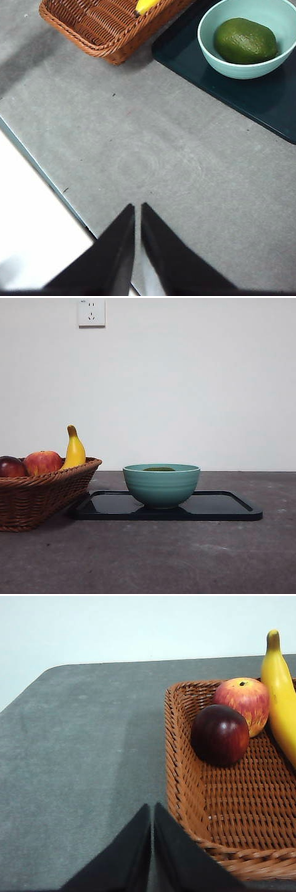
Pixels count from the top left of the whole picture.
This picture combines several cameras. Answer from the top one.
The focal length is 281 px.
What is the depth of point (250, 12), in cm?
37.9
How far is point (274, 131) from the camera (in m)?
0.340
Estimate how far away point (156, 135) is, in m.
0.383
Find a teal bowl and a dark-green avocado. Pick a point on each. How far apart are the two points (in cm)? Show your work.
Teal bowl: at (248, 65), depth ~ 32.4 cm
Dark-green avocado: at (245, 41), depth ~ 34.5 cm
Gap in the image plane ~ 3.6 cm
Depth gap = 34.5 - 32.4 = 2.1 cm
Distance = sqrt(gap in the image plane**2 + depth gap**2) = sqrt(3.6**2 + 2.1**2) = 4.2 cm
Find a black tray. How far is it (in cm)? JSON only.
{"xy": [287, 102], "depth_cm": 35.1}
